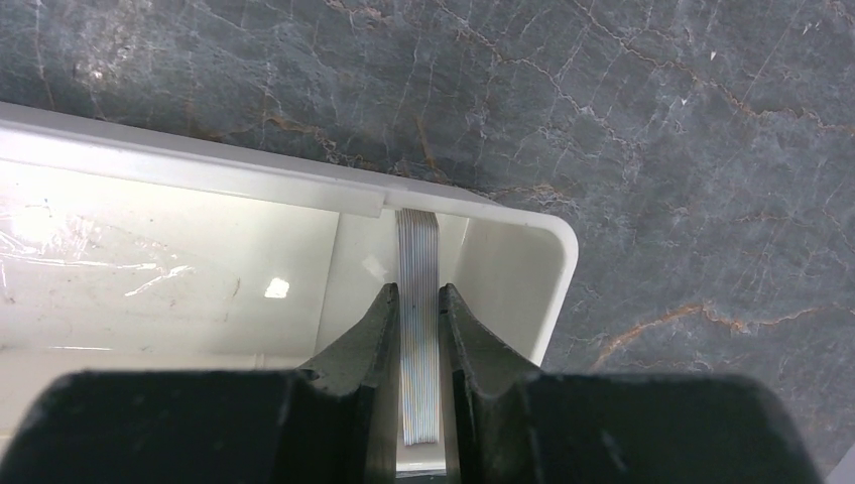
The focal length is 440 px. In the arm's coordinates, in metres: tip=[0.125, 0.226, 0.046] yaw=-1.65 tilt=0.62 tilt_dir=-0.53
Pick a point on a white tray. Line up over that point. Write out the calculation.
White tray: at (200, 254)
Going straight down, the gripper lands at: (420, 292)
Error right in the picture ≈ -0.074 m
Error up in the picture ≈ 0.008 m
Picture right, in the arm's axes = (cos(yaw), sin(yaw)) = (cos(-1.65), sin(-1.65)) = (-0.079, -0.997)
Picture up, in the arm's axes = (-sin(yaw), cos(yaw)) = (0.997, -0.079)
Move = error right × picture right + error up × picture up = -0.074 × (-0.079, -0.997) + 0.008 × (0.997, -0.079) = (0.014, 0.073) m
Target = tip + move = (0.125, 0.226) + (0.014, 0.073) = (0.139, 0.299) m
Length of the move = √(0.014² + 0.073²) = 0.074 m
Lined up already (within 0.02 m)? 0.074 ≥ 0.02, so no
